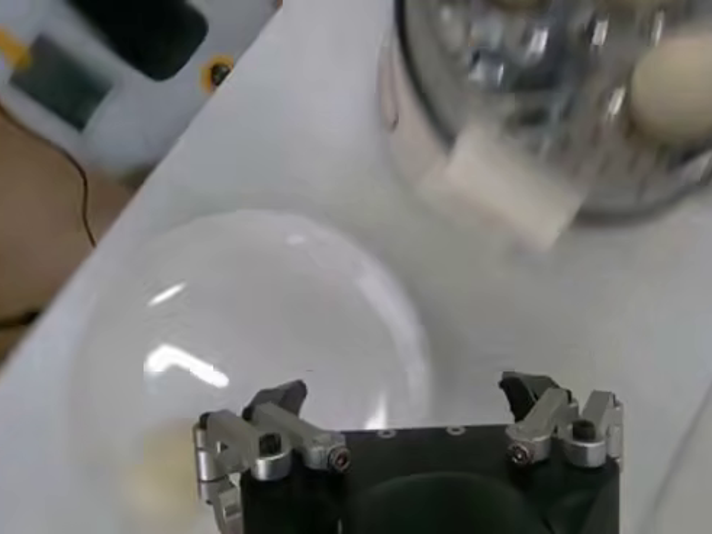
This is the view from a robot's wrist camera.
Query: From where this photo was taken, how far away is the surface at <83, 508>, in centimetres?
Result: The depth is 39.8cm.
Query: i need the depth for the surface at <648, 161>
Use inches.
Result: Depth: 13.5in.
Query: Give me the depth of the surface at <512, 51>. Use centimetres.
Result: It's about 33.5cm away.
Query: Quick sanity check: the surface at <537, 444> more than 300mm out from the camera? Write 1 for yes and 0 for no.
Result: 0
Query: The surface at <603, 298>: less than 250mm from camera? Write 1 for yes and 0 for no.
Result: 0
